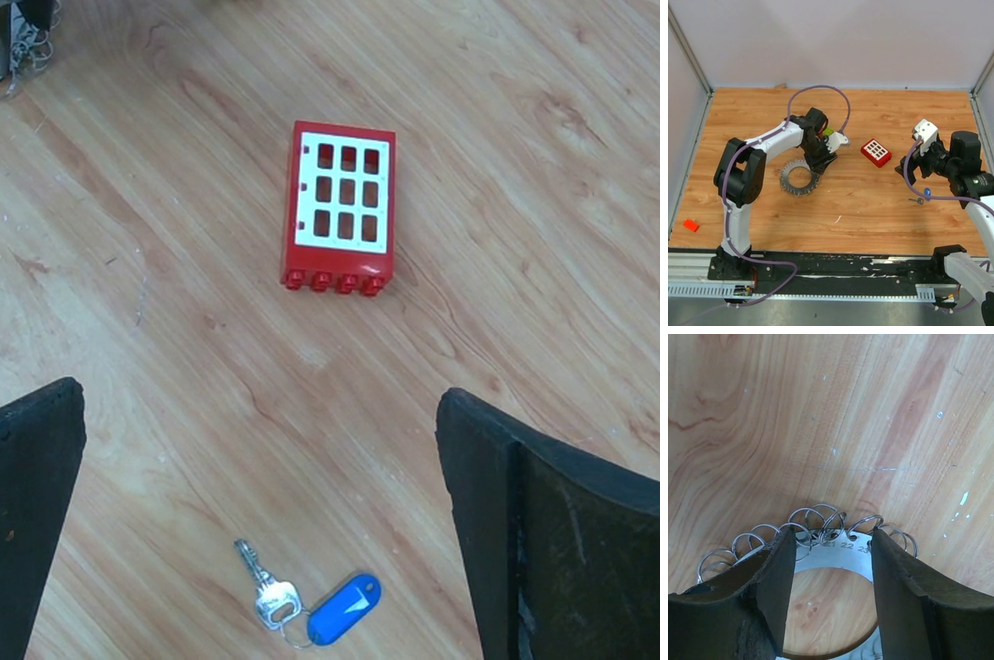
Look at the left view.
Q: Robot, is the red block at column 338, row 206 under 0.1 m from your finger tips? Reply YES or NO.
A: NO
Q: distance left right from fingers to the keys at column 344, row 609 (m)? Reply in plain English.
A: Estimate: 0.040 m to the right.
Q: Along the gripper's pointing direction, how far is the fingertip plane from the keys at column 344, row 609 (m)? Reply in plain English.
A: Around 0.006 m to go.
